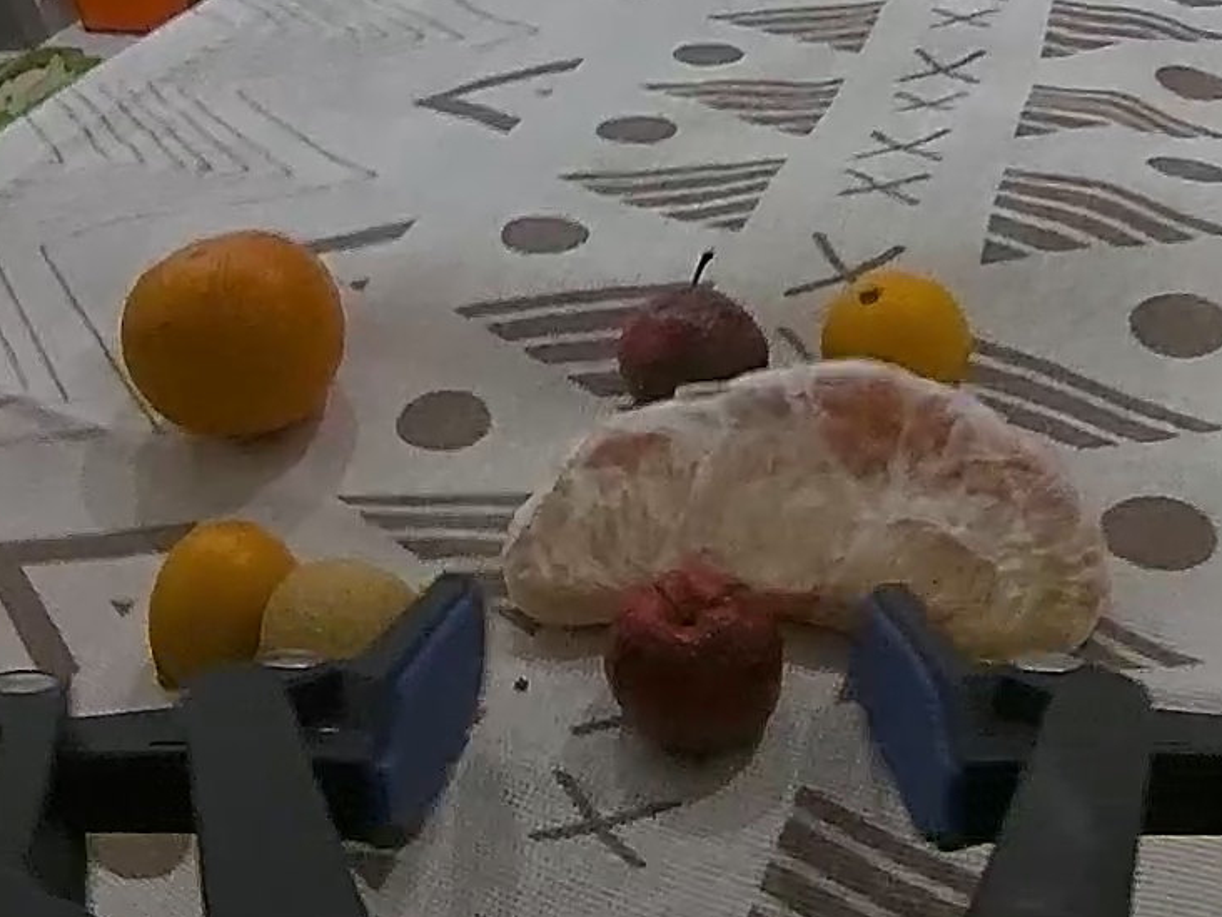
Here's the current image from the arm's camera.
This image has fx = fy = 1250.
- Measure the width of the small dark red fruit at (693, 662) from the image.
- About 0.024 m
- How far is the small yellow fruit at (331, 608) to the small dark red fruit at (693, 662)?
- About 0.051 m
